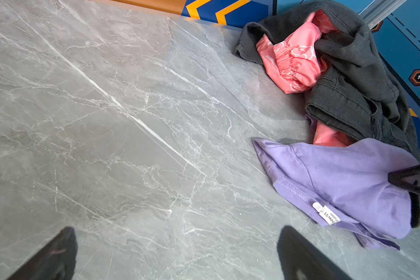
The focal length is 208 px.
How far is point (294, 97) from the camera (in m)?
0.471
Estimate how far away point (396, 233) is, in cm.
32.8
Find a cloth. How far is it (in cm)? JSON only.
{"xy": [340, 175], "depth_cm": 33.1}
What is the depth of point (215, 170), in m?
0.301
